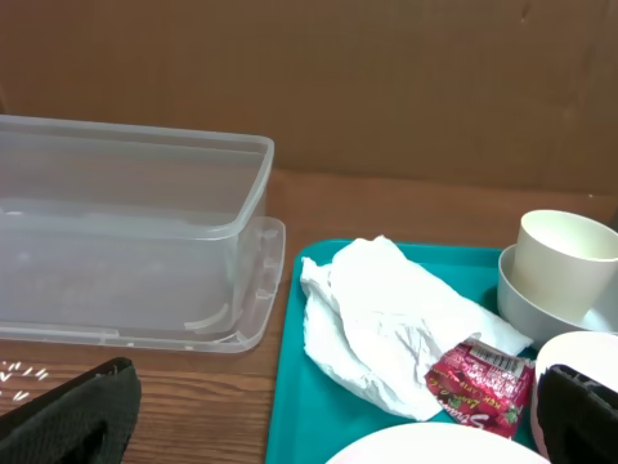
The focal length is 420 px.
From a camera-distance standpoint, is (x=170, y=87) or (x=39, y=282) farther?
(x=170, y=87)

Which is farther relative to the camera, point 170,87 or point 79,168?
point 170,87

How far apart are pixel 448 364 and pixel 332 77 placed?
40.5 centimetres

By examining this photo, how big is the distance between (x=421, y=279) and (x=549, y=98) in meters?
0.366

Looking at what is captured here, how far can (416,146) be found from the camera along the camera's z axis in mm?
586

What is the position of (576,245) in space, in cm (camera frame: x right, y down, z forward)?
(21.9, 1.1, 32.4)

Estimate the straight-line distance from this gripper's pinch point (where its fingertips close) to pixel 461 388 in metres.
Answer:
0.201

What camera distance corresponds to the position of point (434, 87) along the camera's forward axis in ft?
1.777

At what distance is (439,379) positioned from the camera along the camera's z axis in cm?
27.1

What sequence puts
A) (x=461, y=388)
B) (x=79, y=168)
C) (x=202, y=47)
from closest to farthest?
(x=461, y=388)
(x=79, y=168)
(x=202, y=47)

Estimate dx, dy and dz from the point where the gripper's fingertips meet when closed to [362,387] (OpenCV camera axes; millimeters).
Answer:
(28, 67, 174)

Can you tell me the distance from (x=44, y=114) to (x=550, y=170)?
72.5 centimetres

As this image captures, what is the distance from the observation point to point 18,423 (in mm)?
67

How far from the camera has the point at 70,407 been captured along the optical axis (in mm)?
75

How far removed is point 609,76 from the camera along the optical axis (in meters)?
0.517

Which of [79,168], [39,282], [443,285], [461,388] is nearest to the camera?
[461,388]

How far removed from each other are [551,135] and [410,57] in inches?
9.22

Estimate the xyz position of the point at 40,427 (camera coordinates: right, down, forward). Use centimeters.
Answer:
(-4.2, 3.1, 6.8)

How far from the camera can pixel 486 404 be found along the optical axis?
9.91 inches

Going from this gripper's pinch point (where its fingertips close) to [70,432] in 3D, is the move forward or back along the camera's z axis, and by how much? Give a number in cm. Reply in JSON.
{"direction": "back", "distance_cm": 2.0}

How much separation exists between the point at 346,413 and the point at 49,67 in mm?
575

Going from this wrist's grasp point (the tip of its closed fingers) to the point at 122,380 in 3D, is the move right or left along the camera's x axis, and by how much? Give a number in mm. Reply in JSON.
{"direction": "left", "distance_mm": 46}

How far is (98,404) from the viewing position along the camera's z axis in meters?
0.083

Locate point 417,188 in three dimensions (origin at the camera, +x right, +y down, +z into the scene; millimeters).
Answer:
(153, -60, 578)

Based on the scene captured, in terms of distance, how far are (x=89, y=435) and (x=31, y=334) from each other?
0.287 metres

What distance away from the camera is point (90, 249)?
0.279m

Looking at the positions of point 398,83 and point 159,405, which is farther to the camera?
point 398,83
